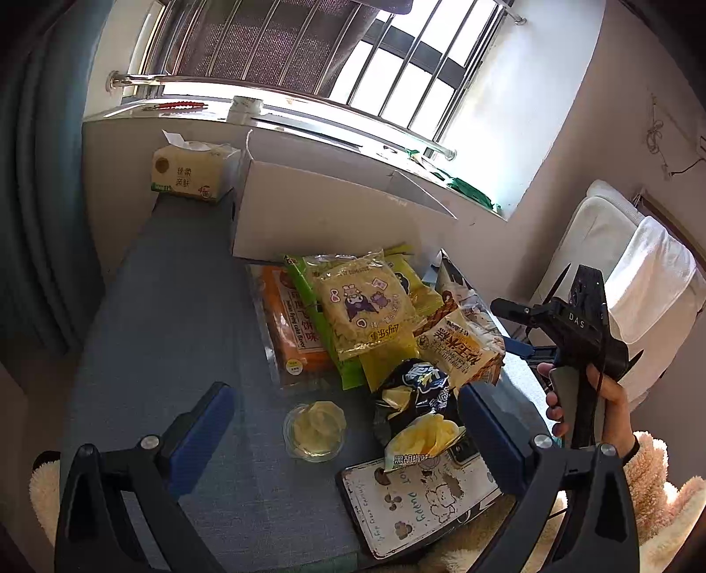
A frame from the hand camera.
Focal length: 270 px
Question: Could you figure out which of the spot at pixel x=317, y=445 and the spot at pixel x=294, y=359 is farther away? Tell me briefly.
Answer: the spot at pixel x=294, y=359

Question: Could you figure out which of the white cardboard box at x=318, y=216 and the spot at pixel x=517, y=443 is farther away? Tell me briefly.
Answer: the white cardboard box at x=318, y=216

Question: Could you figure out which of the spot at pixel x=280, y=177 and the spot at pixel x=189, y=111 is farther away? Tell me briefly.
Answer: the spot at pixel x=189, y=111

